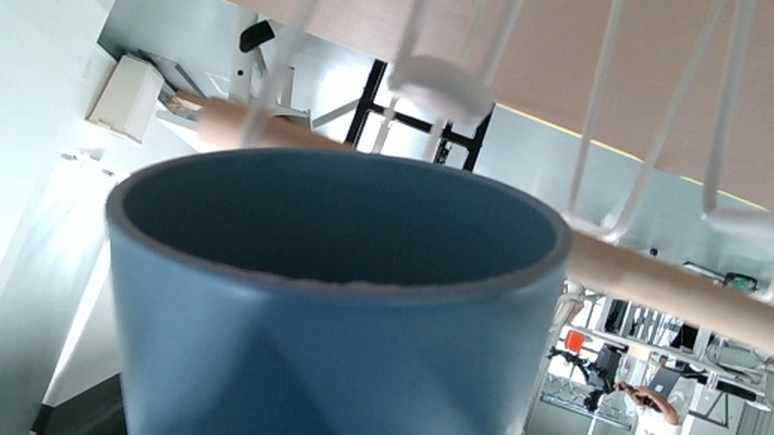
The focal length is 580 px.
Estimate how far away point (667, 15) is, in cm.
31.5
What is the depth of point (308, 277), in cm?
14.2
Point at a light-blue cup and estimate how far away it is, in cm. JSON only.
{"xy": [333, 316], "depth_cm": 7.1}
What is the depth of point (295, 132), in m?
0.153
